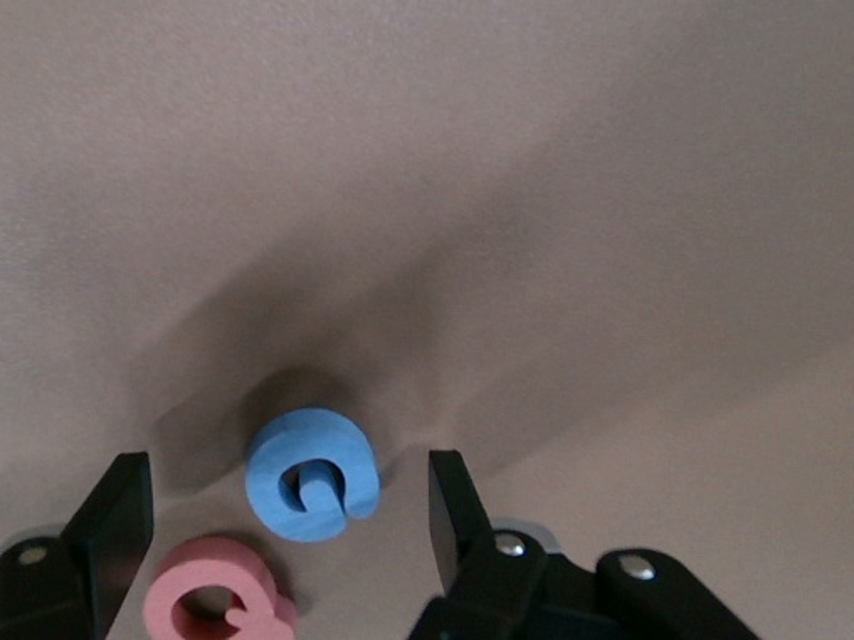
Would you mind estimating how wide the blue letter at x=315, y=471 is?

1.2 inches.

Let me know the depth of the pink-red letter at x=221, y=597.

6.6 inches.

